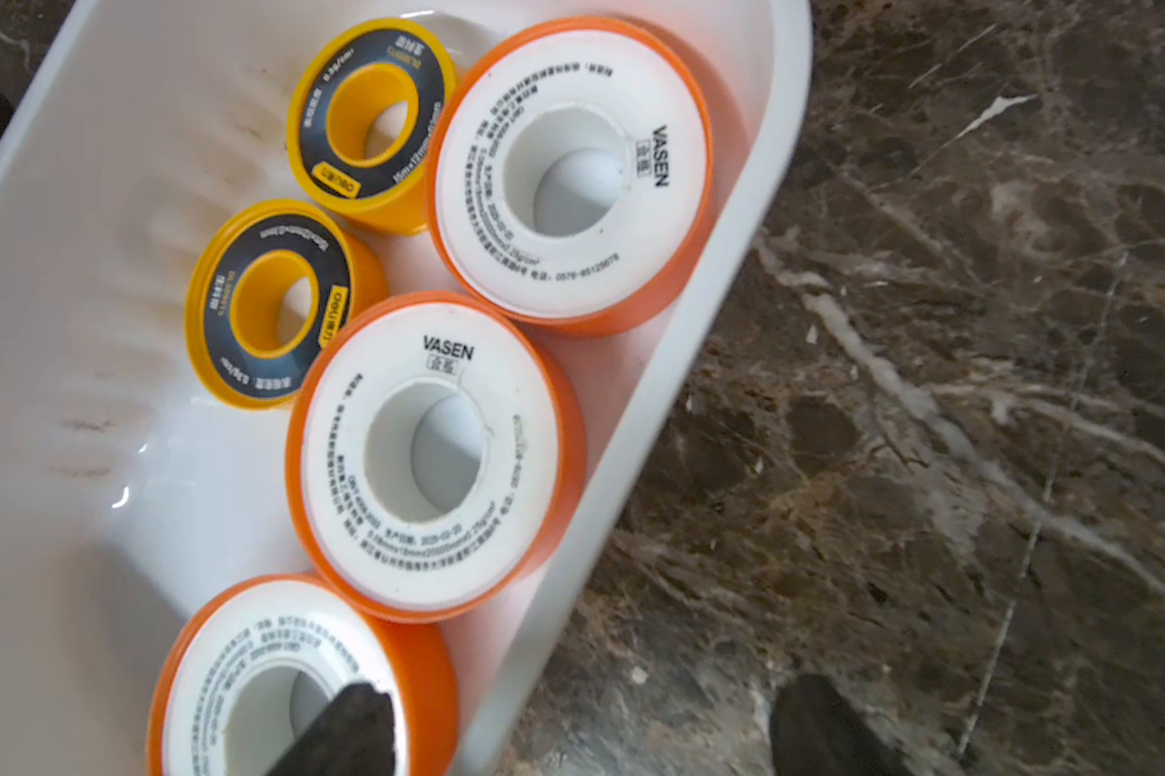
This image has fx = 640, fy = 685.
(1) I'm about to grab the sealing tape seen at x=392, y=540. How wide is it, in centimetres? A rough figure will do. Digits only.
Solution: 8
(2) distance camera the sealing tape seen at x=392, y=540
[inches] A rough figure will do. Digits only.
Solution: 6
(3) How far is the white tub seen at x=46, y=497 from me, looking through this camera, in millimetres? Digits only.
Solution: 189
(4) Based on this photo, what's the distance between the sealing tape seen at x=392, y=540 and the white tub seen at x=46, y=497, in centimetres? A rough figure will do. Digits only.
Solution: 12
